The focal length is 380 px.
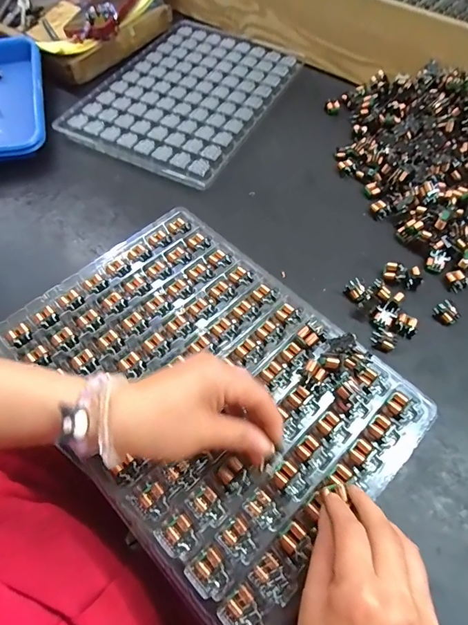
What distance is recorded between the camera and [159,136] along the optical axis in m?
0.52

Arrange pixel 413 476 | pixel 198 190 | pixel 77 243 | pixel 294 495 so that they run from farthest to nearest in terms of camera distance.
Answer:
pixel 198 190 → pixel 77 243 → pixel 413 476 → pixel 294 495

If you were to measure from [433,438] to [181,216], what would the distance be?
0.34 metres

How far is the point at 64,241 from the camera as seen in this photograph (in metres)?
0.45

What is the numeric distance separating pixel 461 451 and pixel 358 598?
199mm

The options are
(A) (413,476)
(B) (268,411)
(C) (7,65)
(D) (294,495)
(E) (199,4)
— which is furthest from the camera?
(E) (199,4)

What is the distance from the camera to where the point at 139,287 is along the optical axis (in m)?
0.38

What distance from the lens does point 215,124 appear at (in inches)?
21.09

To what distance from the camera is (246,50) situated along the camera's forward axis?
0.64 metres

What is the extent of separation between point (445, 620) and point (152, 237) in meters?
0.41

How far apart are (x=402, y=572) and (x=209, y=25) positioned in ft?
2.66

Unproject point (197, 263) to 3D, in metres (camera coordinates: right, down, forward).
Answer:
(-0.039, -0.051, 0.399)

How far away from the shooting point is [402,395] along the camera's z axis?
1.091ft

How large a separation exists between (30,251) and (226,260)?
0.749 feet

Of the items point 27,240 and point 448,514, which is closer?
point 448,514

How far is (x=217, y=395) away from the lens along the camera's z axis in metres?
0.24

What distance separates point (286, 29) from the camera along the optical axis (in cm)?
62.5

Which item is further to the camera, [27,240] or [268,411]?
[27,240]

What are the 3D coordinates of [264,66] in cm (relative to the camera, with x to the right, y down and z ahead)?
(5.0, -39.5, 61.6)

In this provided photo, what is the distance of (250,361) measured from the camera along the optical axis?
346mm

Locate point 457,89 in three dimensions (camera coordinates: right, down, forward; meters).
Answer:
(0.293, -0.291, 0.500)

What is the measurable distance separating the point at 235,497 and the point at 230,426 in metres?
0.07

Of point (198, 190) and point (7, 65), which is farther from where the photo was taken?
point (7, 65)
